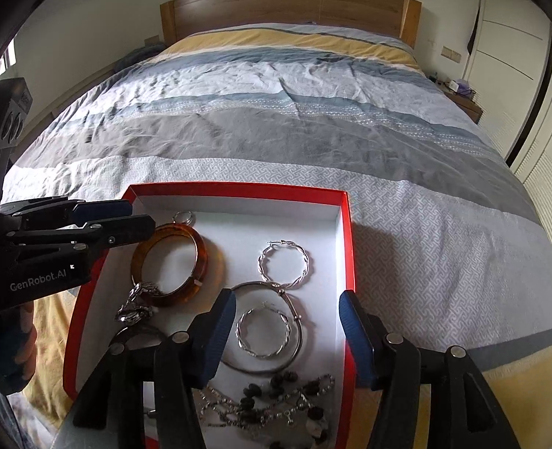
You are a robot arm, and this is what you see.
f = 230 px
The distance from the camera to the surface at column 470, row 244 comes out to 6.8 inches.
Measured from the camera, the surface at column 201, row 408 is 4.3 inches away.
The photo places the surface at column 269, row 189 at a depth of 7.1 inches.
Seen from the camera, the surface at column 425, row 311 lies at a depth of 5.6 inches.
As far as I can tell, the surface at column 290, row 202 is 7.3 inches from the camera.
The depth of the surface at column 114, row 106 exceeds that of the surface at column 235, row 231 by 11.4 inches.
